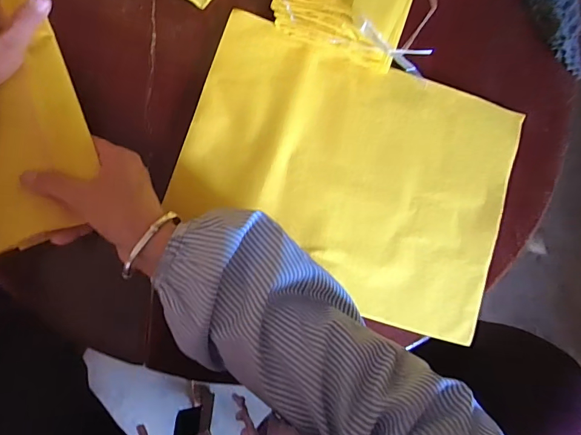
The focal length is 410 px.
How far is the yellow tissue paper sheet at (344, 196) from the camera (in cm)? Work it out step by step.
Opposite edges: (189, 126), (497, 237)
Real size ≈ 34.3 cm
Apparent size = √((497 - 189)² + (237 - 126)²) = 327 px
Depth = focal length × real size / apparent size = 410 × 34.3 / 327 = 43.0 cm
